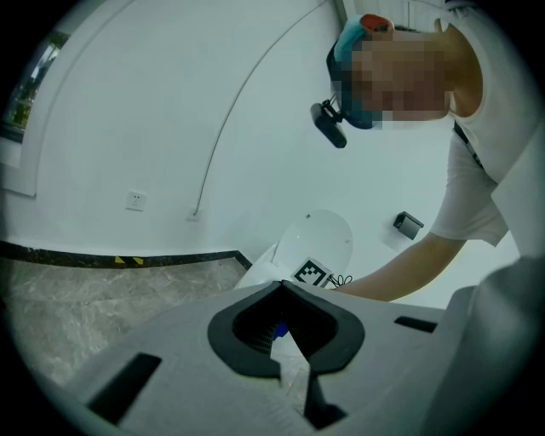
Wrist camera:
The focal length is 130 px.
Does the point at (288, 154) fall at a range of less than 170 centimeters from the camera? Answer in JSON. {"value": true}
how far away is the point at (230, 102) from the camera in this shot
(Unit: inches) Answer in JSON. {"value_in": 20.5}
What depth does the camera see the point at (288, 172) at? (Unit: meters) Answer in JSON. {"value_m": 1.100}
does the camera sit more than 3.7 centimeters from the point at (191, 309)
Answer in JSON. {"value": true}
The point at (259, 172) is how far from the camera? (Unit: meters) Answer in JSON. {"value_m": 0.965}
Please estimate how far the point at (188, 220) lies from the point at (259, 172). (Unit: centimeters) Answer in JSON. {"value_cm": 61.4}
